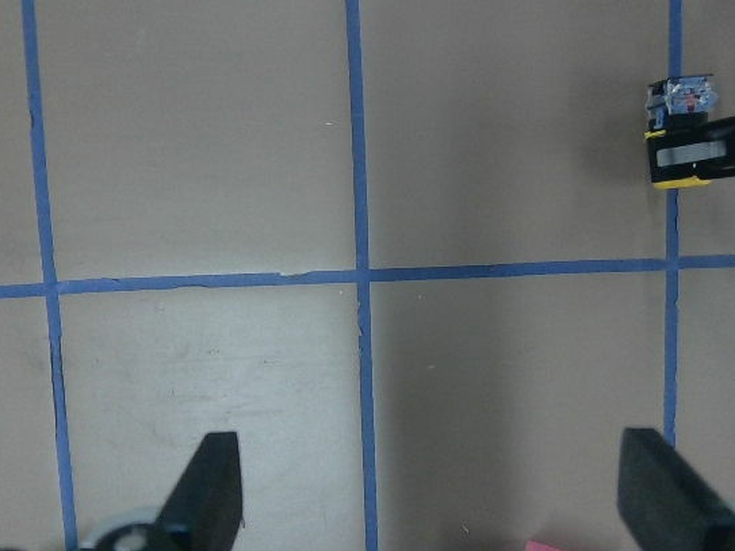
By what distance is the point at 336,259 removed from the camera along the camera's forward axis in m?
0.48

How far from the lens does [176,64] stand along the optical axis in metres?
0.47

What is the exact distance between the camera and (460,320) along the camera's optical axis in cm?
48.7

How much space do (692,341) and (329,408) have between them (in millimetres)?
288

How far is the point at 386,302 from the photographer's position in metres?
0.49

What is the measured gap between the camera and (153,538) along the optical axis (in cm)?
10.1

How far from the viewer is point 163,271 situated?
1.595 ft

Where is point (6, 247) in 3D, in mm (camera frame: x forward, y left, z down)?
(486, 273, -21)

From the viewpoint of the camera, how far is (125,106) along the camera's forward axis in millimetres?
477

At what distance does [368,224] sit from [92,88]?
0.746 ft

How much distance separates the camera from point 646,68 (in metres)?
0.47

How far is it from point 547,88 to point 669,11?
0.11m

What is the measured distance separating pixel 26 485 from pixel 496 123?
0.46m

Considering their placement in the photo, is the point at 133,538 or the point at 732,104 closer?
the point at 133,538

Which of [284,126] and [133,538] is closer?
[133,538]

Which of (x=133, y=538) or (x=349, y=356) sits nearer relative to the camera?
(x=133, y=538)

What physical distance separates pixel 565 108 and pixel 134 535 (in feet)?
1.48

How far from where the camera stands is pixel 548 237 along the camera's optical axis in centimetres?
48.2

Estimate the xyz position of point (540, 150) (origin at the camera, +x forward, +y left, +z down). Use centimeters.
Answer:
(47.7, -13.1, -9.4)

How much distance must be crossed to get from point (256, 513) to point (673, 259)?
0.38 metres

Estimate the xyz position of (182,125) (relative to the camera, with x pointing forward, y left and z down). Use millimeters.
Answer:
(478, 138, -112)
